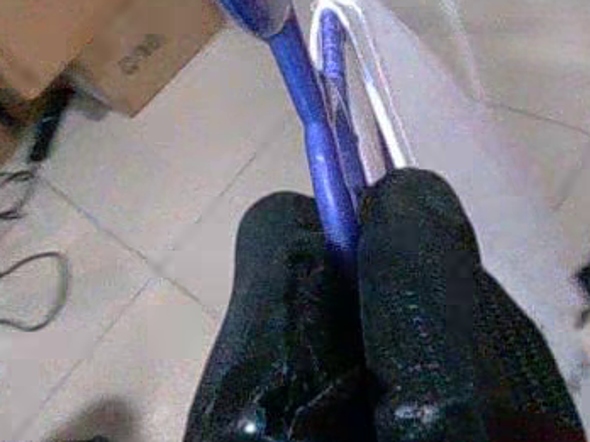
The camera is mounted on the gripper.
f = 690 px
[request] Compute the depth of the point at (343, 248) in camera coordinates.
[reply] 8 cm
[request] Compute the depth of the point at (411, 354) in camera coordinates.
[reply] 6 cm
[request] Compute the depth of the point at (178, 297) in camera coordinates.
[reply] 119 cm
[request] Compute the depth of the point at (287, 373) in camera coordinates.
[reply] 6 cm
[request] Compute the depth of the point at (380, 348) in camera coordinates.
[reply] 7 cm
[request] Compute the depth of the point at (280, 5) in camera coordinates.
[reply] 7 cm
